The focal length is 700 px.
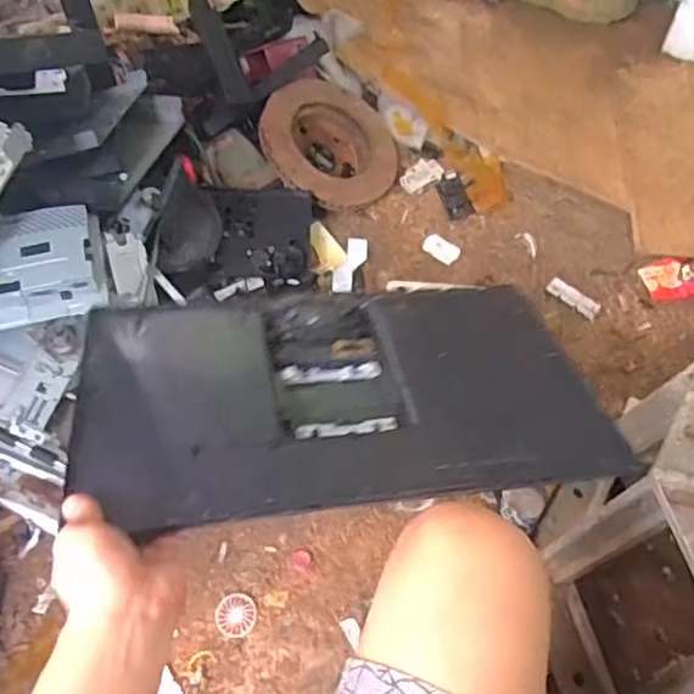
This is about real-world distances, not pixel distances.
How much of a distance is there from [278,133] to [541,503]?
0.718 m

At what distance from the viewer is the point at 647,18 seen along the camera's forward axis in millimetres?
1492

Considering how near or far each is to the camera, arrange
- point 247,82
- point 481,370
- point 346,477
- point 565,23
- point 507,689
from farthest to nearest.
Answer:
point 565,23 > point 247,82 > point 481,370 > point 346,477 > point 507,689

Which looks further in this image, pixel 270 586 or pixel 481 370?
pixel 270 586

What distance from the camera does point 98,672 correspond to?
38.1 cm

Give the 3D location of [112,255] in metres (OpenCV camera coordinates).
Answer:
(-0.319, -0.125, 0.957)

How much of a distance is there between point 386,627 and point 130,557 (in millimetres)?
167

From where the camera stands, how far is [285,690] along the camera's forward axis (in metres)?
0.843

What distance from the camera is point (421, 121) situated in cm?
129.4

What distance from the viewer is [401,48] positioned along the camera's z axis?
1.385m

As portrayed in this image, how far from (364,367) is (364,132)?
0.730 meters

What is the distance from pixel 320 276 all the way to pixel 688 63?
2.869 ft

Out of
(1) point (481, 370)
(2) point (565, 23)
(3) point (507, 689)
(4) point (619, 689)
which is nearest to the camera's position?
(3) point (507, 689)

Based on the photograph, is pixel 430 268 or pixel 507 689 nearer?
pixel 507 689

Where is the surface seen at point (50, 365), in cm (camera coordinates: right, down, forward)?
(-37.1, 2.4, 88.0)

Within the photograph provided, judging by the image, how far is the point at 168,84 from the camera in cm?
121.3

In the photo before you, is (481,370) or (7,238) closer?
(481,370)

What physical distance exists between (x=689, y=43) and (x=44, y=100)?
1169 millimetres

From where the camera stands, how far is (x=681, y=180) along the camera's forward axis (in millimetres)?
1227

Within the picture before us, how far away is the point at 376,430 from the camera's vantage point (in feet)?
1.929

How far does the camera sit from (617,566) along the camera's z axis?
92.6cm

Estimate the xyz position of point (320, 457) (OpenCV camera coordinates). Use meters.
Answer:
(-0.020, 0.084, 0.536)

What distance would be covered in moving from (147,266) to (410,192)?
501 millimetres
